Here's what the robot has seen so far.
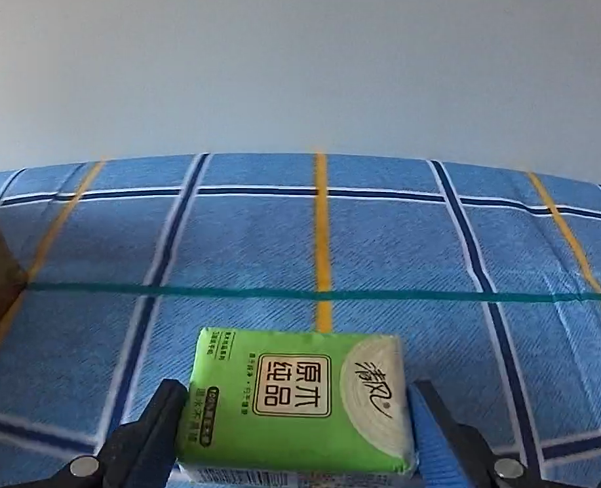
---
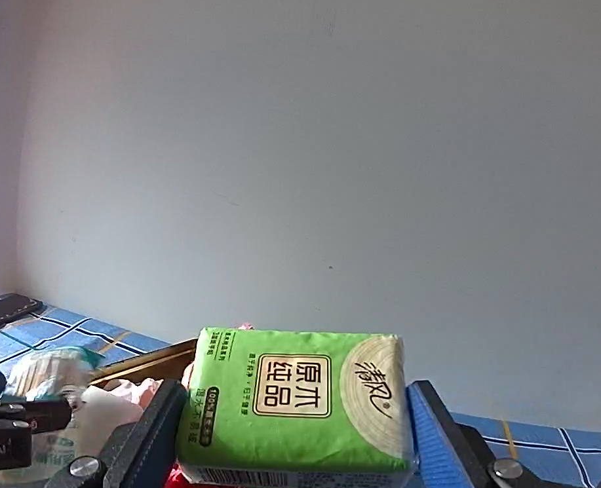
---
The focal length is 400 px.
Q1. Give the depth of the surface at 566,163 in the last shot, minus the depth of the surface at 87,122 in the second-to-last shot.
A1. 125 mm

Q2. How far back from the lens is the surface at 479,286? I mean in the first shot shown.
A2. 173 mm

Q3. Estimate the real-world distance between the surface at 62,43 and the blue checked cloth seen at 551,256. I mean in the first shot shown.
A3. 306 mm

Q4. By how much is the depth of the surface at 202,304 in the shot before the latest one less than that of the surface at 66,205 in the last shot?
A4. 317 mm

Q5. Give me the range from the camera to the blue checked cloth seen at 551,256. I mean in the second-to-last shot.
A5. 189 mm

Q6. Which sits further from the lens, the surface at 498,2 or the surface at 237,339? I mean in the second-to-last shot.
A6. the surface at 498,2

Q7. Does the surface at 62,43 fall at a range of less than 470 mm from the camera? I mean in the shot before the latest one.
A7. yes

